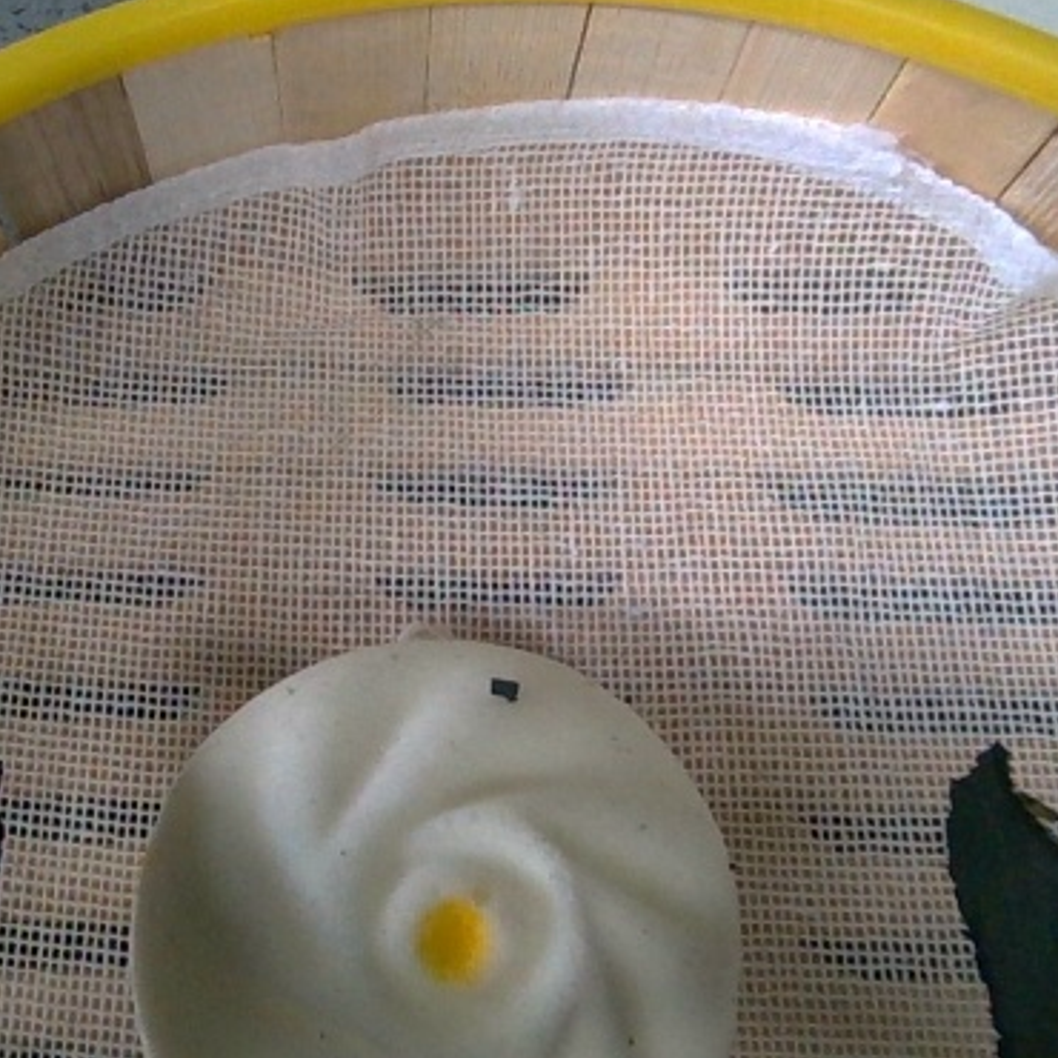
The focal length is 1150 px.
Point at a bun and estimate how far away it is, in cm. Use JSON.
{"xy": [436, 970], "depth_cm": 8.8}
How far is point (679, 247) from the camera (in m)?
0.139
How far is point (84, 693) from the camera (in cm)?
12.8
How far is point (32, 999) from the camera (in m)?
0.118
